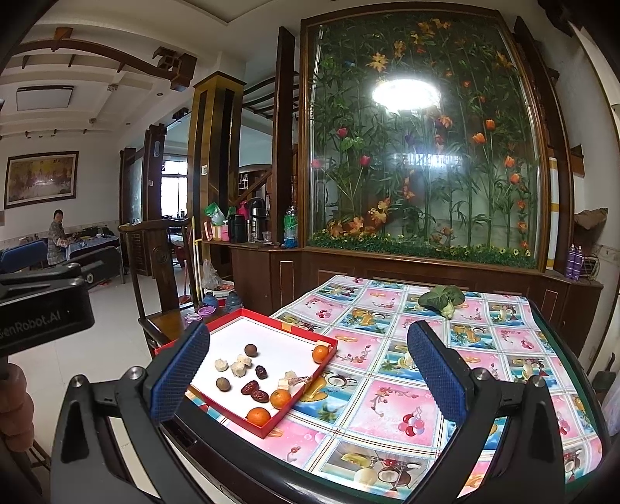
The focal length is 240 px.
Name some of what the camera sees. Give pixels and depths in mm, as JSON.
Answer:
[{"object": "red tray", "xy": [271, 321], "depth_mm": 541}]

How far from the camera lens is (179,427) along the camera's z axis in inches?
9.57

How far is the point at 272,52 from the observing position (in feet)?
6.847

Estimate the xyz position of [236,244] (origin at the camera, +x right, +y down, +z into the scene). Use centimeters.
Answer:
(-59.1, -10.0, 195.1)

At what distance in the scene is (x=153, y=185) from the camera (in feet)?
10.255

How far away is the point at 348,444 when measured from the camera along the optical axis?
0.782 ft

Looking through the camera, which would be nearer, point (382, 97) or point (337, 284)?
point (337, 284)

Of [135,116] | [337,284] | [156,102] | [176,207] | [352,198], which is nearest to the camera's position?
[337,284]

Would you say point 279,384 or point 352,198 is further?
point 352,198

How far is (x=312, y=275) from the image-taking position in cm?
181.5

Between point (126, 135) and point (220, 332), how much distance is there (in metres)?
5.056

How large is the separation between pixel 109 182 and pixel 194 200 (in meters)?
3.210

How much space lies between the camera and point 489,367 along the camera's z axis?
34.3 centimetres

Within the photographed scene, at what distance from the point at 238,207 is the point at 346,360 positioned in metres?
2.128

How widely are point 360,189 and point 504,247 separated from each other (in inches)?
43.69

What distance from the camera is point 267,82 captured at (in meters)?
2.777

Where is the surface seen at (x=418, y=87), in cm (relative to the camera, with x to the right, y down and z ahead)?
(78.6, -119.4, 123.8)

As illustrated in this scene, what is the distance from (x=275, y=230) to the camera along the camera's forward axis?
190.4 cm
